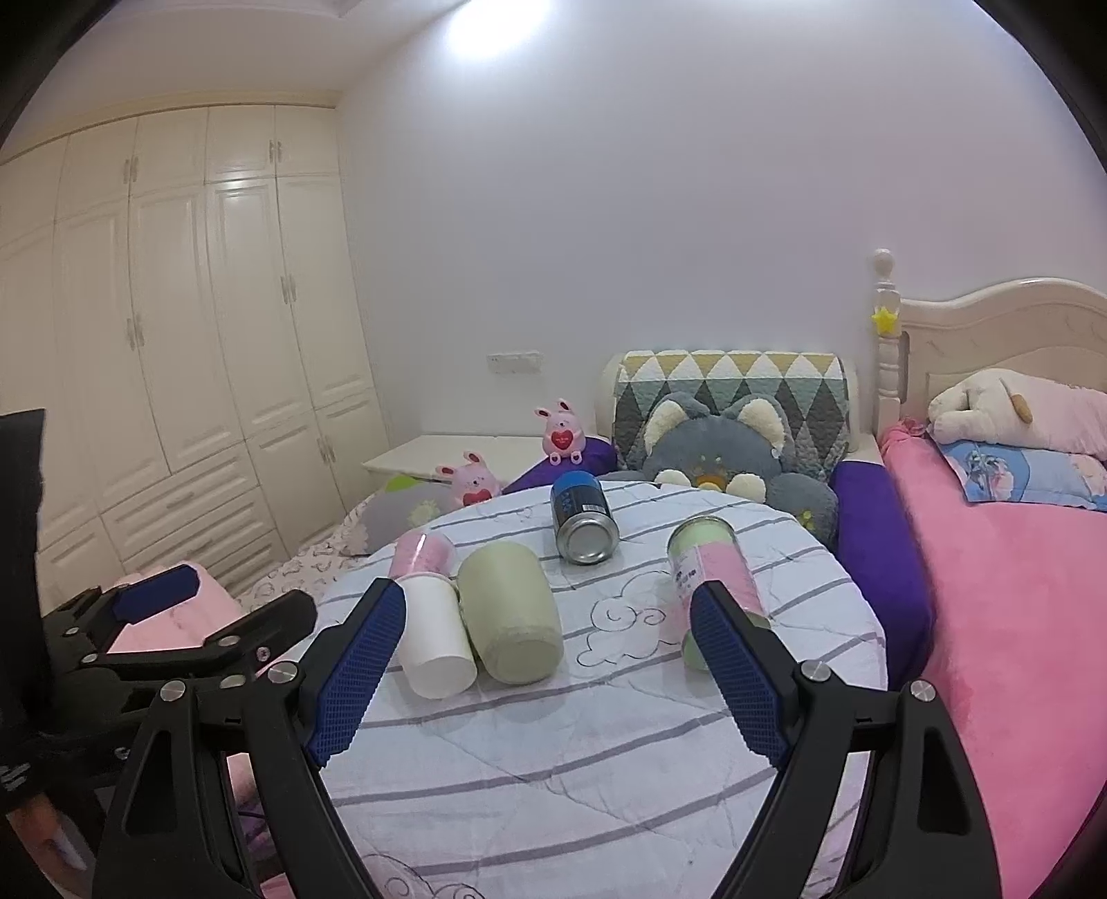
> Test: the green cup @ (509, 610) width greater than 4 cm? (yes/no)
yes
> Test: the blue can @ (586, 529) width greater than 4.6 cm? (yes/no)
yes
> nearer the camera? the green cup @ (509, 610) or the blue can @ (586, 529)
the green cup
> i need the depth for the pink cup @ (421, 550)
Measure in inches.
~16.2 in
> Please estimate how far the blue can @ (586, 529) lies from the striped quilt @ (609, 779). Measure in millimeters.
~249 mm
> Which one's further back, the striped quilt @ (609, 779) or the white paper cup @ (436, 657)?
the white paper cup
